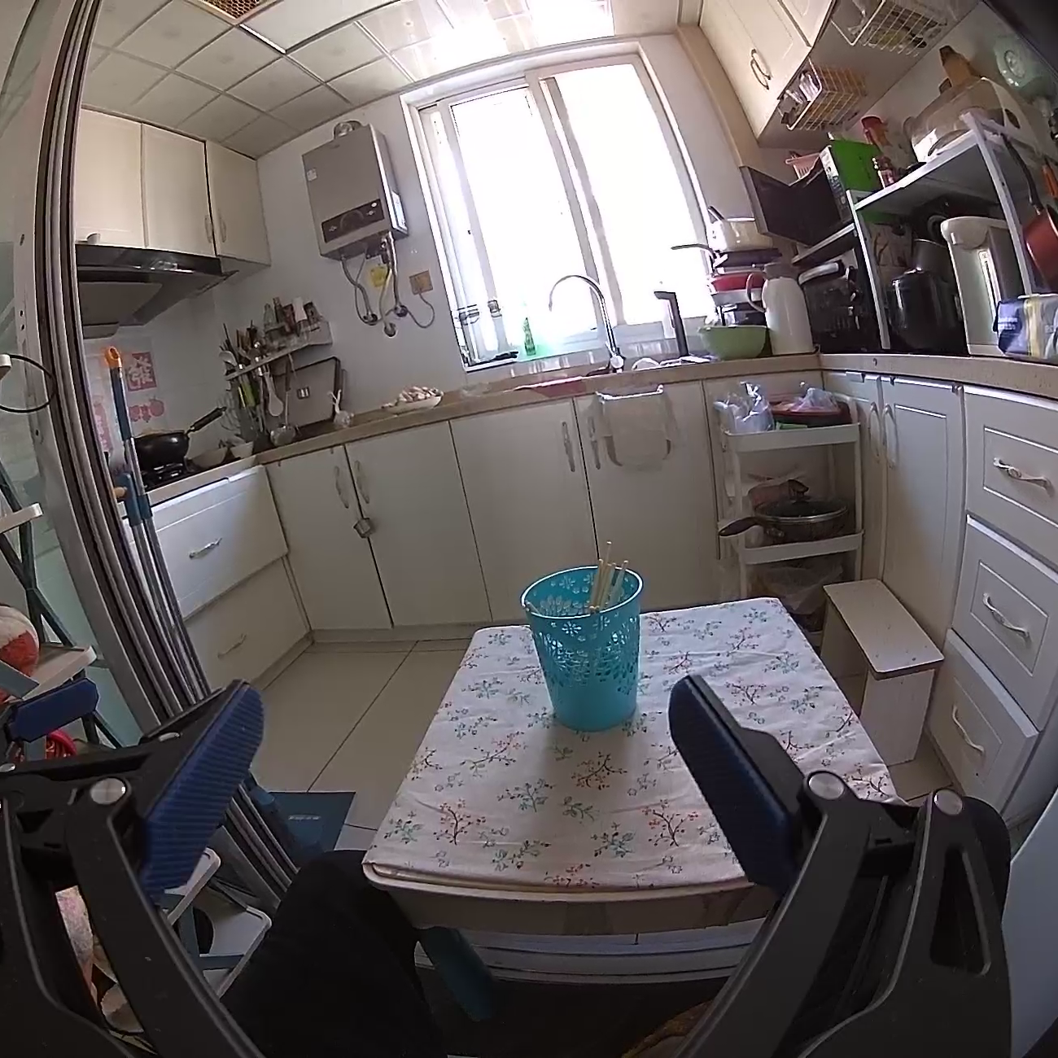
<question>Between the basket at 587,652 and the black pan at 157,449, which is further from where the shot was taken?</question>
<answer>black pan</answer>
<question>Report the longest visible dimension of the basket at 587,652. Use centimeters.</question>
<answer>19.0</answer>
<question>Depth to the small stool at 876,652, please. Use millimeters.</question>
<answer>679</answer>
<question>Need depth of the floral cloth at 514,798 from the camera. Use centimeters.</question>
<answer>44.9</answer>
